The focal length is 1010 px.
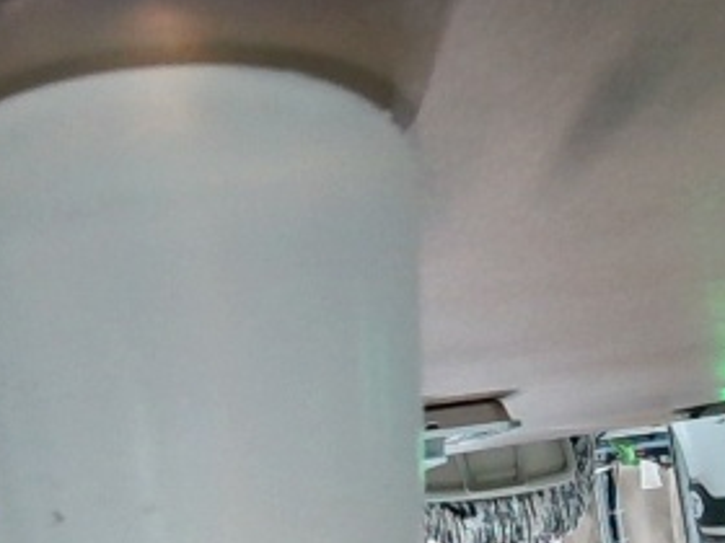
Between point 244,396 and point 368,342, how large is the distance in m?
0.020

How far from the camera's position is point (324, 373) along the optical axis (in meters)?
0.125

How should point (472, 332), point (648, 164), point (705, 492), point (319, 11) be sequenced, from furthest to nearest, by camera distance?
point (705, 492)
point (472, 332)
point (648, 164)
point (319, 11)

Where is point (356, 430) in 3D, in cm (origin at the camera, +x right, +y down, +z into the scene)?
(-0.1, 2.0, 12.7)

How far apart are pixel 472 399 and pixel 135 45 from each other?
57.8 centimetres

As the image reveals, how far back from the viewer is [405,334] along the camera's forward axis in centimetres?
13.9

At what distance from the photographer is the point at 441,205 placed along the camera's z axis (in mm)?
198

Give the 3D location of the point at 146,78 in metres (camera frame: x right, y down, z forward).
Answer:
(-0.025, -0.022, 0.120)

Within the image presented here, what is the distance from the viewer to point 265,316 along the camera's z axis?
0.398ft

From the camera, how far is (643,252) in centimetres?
27.2

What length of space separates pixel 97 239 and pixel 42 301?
1.0cm

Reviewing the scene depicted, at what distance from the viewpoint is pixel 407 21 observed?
121 millimetres

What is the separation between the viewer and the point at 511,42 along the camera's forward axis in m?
0.130

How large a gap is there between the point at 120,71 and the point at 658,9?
65 millimetres

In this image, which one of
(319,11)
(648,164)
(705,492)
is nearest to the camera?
(319,11)

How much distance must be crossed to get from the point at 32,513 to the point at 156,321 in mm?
30

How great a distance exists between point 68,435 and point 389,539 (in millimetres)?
43

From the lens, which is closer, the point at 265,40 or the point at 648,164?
the point at 265,40

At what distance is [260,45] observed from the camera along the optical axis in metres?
0.121

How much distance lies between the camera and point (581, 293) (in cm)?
32.5

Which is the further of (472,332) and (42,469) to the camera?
(472,332)

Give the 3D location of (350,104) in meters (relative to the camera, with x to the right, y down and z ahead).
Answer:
(-0.002, -0.021, 0.133)
